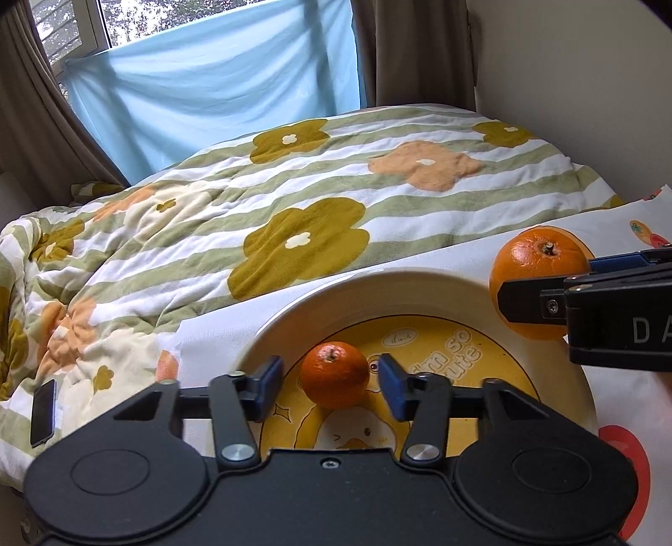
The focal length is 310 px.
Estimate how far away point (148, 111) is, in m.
1.028
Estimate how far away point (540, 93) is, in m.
0.784
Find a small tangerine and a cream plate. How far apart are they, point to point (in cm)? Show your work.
Small tangerine: at (334, 374), depth ~ 15.3 cm
Cream plate: at (336, 303), depth ~ 19.2 cm
Difference across the image ~ 3.4 cm
Depth difference = 19.2 - 15.3 = 3.9 cm
Straight-line distance = sqrt(difference across the image**2 + depth difference**2) = sqrt(3.4**2 + 3.9**2) = 5.2 cm
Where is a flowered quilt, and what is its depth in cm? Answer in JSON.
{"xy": [294, 189], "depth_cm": 71.3}
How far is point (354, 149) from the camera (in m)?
0.820
